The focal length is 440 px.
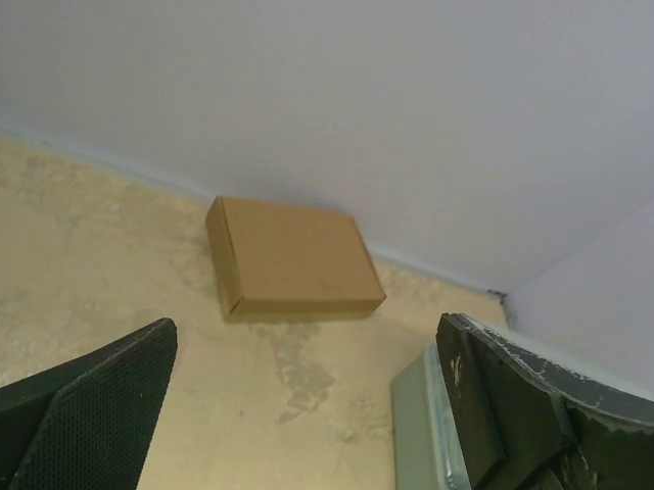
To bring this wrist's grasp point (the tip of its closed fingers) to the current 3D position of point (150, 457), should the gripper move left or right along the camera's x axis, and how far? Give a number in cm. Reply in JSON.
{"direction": "left", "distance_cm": 18.7}

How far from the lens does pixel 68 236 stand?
57.6 cm

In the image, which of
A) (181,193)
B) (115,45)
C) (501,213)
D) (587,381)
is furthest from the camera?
(501,213)

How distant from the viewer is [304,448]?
57.1 centimetres

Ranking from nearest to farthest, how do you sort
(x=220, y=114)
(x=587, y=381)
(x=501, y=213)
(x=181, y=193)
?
(x=587, y=381), (x=220, y=114), (x=181, y=193), (x=501, y=213)

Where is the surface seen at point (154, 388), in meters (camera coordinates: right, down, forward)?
(-0.050, 0.042, 0.129)

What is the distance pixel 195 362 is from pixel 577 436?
0.55m

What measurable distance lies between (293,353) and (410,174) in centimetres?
36.2

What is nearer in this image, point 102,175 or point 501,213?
point 102,175

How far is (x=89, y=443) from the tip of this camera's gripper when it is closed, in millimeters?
73

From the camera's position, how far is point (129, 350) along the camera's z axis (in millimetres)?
113

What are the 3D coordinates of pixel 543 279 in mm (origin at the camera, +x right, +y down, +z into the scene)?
(506, 80, 1011)

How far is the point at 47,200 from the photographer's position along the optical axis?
23.16 inches

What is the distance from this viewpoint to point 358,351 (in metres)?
0.71

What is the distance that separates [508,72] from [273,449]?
1.998ft

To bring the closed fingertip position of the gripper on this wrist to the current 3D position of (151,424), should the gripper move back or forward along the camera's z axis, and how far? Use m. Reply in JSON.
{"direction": "back", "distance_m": 0.020}

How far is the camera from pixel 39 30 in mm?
541

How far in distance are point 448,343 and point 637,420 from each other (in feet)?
0.27

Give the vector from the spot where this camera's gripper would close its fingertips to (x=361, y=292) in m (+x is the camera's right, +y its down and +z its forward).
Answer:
(0.060, 0.051, 0.556)

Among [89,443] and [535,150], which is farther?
[535,150]

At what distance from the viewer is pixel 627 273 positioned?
2.772 feet

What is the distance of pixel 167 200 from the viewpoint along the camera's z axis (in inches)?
27.30

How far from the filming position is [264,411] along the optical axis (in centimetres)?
57.1

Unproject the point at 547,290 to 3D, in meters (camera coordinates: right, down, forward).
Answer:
(0.506, 0.104, 0.991)

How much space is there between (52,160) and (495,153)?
0.69 m

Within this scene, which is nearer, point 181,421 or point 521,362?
point 521,362

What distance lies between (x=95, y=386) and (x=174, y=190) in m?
0.66
